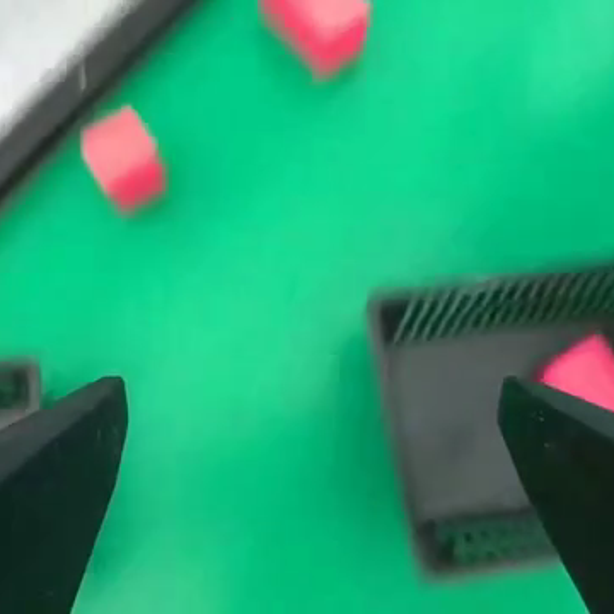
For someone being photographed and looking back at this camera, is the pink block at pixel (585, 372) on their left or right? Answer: left
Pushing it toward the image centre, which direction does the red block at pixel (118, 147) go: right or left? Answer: right
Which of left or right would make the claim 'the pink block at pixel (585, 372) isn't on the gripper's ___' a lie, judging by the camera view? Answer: right
